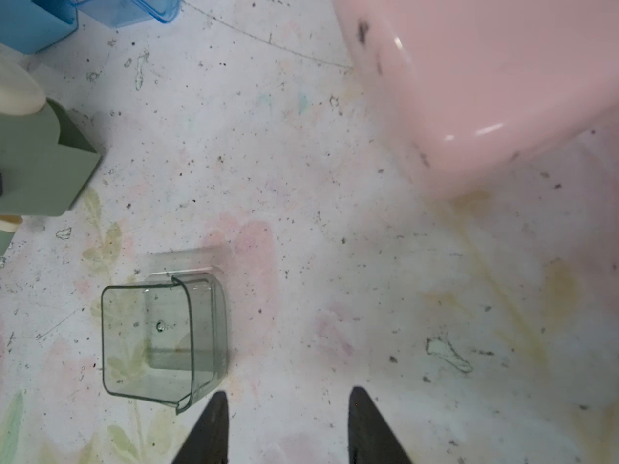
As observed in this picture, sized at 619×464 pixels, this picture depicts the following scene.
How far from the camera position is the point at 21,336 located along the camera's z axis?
215mm

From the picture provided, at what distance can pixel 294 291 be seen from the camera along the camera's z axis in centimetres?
16.1

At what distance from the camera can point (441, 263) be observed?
0.14 metres

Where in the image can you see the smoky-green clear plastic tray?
(160,340)

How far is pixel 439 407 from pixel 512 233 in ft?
0.24

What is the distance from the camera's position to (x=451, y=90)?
0.07m

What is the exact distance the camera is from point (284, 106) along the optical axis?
164mm

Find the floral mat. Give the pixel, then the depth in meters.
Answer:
(328,290), 0.156 meters

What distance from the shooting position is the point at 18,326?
0.22 m

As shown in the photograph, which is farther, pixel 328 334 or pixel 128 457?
pixel 128 457

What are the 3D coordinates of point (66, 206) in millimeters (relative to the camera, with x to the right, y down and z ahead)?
(-155, -15, 197)

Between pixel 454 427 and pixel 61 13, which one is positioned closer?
pixel 454 427

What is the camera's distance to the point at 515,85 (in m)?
0.07

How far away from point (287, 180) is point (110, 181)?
118mm

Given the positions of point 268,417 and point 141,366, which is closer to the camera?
point 268,417

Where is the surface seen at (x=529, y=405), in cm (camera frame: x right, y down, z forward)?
(8.3, 6.1, 13.4)

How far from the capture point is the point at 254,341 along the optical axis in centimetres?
16.6

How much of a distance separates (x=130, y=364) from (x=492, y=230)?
19.9cm

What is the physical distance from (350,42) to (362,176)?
69 millimetres
